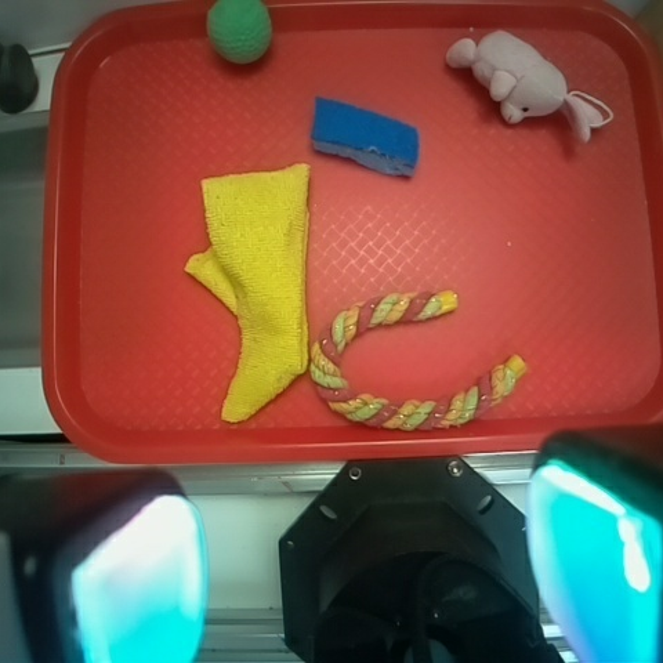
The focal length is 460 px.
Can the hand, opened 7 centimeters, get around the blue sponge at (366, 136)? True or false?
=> True.
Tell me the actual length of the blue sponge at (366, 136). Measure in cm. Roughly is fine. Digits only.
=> 7
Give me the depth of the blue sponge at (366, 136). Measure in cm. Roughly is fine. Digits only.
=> 28
